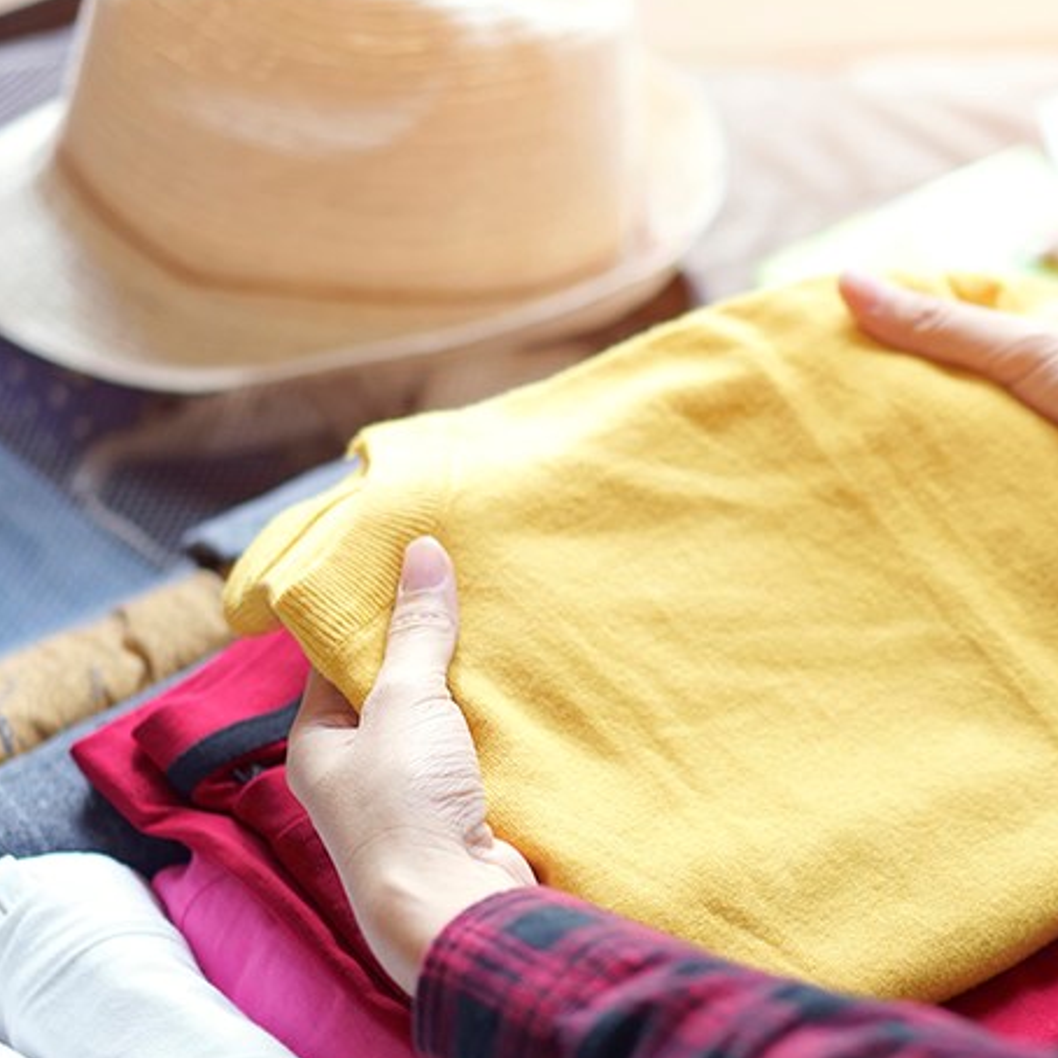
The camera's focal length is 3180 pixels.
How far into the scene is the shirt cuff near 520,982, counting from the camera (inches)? Roughly 33.1 inches.
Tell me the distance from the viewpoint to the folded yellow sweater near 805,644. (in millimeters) Depth: 1002 millimeters.
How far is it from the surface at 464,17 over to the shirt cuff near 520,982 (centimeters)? Roughly 47.6 centimeters in a straight line.
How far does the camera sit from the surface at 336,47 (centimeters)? It's roughly 117.5 centimeters from the lens.
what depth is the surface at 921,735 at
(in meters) 0.990 meters from the camera.
